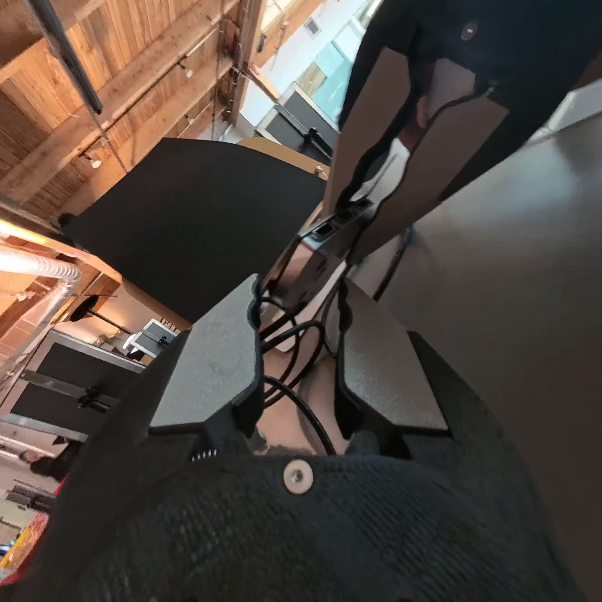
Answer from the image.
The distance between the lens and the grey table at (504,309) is 17.0 cm.
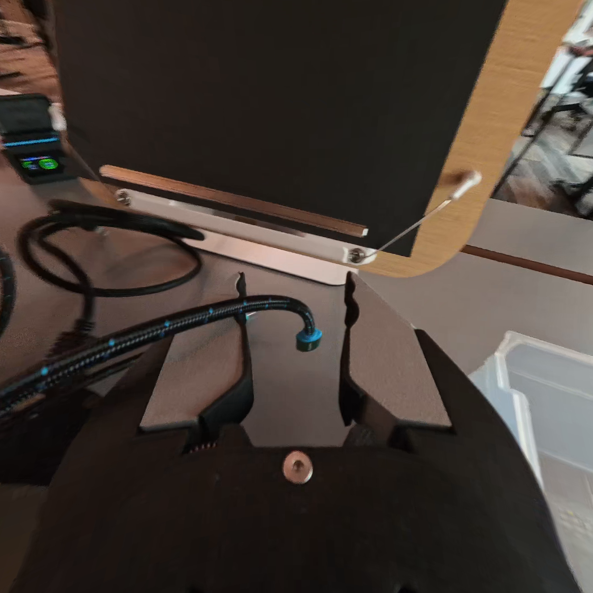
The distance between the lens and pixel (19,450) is 14.0 cm.
